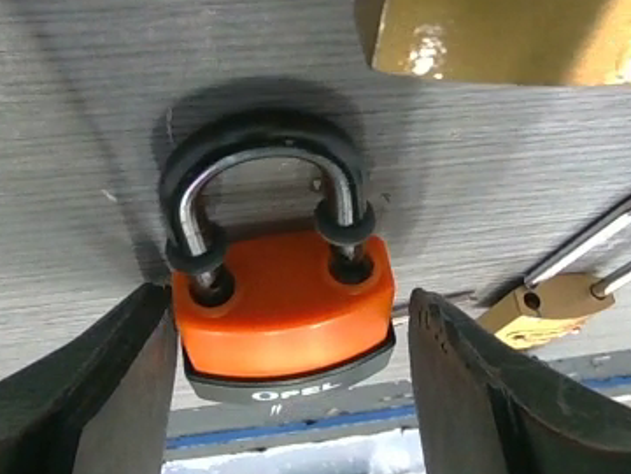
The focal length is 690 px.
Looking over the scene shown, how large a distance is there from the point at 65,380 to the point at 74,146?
0.032m

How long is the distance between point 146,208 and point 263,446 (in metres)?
0.264

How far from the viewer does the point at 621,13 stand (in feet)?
0.198

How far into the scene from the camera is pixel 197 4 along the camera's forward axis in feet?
0.249

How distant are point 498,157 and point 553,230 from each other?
0.147 feet

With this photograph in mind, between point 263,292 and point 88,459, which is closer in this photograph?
point 88,459

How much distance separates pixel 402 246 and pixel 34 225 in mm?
75

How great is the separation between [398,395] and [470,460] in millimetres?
218

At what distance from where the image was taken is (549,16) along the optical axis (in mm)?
60

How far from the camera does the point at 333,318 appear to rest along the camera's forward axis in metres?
0.123

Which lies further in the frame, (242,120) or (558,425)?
(242,120)

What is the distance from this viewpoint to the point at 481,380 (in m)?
0.093

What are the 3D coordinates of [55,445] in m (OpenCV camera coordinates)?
(-0.029, 0.023, 0.075)

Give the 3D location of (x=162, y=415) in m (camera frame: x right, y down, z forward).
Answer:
(-0.029, 0.034, 0.131)

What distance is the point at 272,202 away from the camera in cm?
12.1

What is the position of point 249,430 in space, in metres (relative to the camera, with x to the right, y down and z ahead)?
(-0.031, 0.091, 0.324)

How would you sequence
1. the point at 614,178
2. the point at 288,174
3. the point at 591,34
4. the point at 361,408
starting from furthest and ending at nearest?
the point at 361,408
the point at 614,178
the point at 288,174
the point at 591,34

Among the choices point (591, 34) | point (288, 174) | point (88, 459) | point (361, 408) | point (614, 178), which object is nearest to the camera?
point (591, 34)

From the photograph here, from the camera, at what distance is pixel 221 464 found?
397mm

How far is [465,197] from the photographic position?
132 millimetres

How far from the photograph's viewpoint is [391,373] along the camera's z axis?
0.266m

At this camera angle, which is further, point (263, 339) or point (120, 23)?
point (263, 339)

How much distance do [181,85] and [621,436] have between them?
2.56 inches
